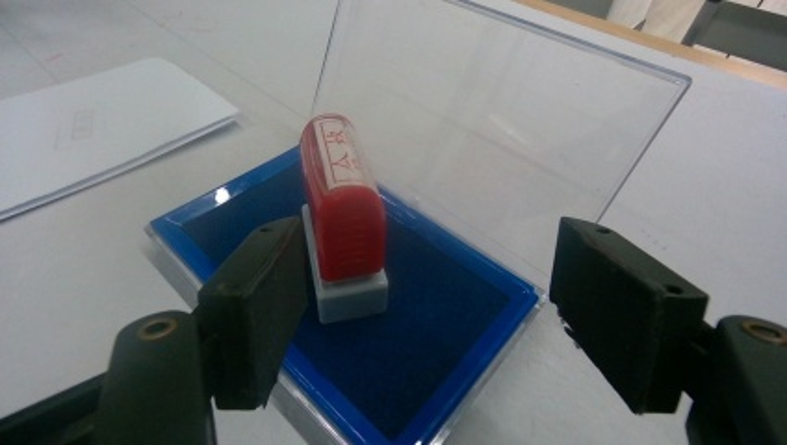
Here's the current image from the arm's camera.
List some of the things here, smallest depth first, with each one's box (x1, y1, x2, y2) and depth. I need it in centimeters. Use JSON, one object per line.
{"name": "blue ink pad", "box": [150, 148, 538, 443], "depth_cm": 12.7}
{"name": "white paper", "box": [0, 59, 238, 221], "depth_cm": 21.3}

